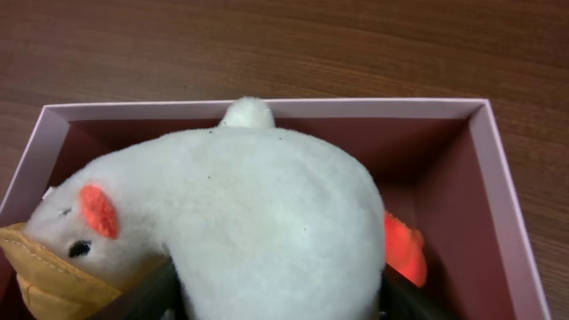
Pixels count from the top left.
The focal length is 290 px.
1. How far does the white toy lie from the point of view of this shot?
7 cm.
2. For the hand to aim right at the white toy, up or down according to its camera?
Up.
3. how much left or right till im lined up with the white toy
Left: 1 cm.
